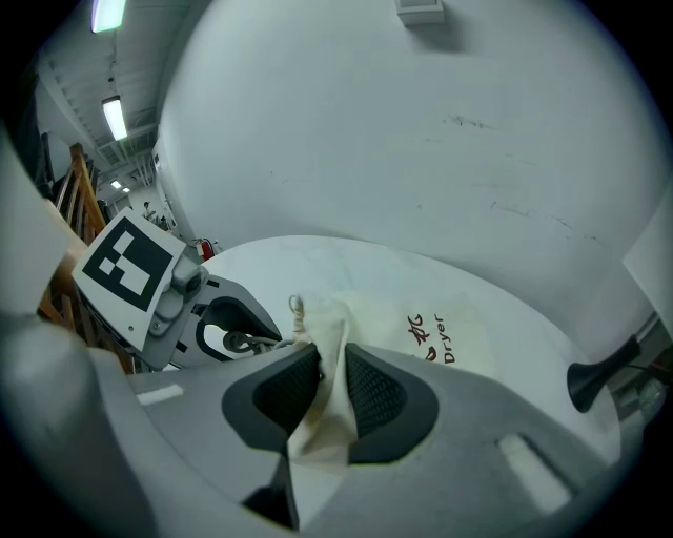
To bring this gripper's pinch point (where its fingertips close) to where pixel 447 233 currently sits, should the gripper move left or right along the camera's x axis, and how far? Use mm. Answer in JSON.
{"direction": "right", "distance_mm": 264}

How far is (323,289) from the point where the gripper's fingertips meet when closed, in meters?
0.22

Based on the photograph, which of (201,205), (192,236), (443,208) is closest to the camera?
(443,208)

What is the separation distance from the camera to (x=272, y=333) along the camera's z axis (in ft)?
0.57

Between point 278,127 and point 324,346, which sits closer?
point 324,346

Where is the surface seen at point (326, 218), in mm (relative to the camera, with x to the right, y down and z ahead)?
(-28, -156, 490)

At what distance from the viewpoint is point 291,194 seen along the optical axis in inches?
20.20

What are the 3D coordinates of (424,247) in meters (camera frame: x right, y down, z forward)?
(0.223, -0.050, 0.367)

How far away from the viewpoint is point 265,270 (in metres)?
0.40

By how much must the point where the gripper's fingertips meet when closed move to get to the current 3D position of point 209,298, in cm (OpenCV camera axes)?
(-12.2, -2.0, 3.0)

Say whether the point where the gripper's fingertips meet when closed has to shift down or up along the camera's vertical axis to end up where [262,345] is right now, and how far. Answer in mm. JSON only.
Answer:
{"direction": "down", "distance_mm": 39}

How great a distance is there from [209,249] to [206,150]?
50.51 inches

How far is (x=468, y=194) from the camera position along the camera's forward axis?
0.25 metres

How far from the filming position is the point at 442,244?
13.23 inches

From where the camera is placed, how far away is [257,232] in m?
0.79

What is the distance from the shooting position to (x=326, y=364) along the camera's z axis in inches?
3.76

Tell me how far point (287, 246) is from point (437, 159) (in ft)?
1.47

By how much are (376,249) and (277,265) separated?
0.27 metres

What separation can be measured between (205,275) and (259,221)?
2.177 ft

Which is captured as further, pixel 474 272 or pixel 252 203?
pixel 252 203

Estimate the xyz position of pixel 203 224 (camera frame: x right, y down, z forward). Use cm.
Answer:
(-141.9, -46.3, 139.5)

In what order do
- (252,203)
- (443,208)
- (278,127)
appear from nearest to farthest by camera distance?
(443,208) < (278,127) < (252,203)

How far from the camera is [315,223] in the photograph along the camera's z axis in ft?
1.73

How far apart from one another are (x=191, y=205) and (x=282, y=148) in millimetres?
1765

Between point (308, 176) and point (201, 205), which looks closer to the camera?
point (308, 176)

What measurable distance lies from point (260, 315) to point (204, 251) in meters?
2.01

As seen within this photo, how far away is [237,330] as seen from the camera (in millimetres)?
175
